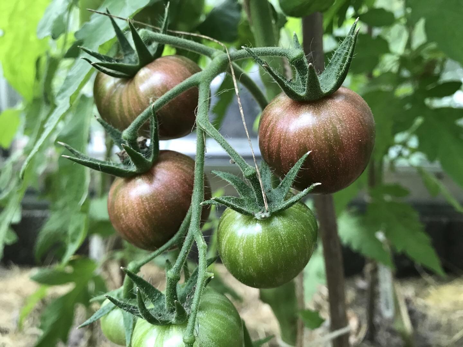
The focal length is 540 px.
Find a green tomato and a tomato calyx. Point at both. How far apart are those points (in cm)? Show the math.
Green tomato: at (267, 244), depth ~ 20.4 cm
Tomato calyx: at (153, 301), depth ~ 21.5 cm
Difference across the image ~ 5.1 cm
Depth difference = 21.5 - 20.4 = 1.1 cm
Total distance = sqrt(difference across the image**2 + depth difference**2) = sqrt(5.1**2 + 1.1**2) = 5.2 cm
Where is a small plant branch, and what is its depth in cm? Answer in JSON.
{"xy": [154, 254], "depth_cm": 22.3}
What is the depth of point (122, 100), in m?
0.254
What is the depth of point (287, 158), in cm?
21.6
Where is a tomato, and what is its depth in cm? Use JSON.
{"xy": [319, 136], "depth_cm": 20.8}
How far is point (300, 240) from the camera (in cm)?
20.8
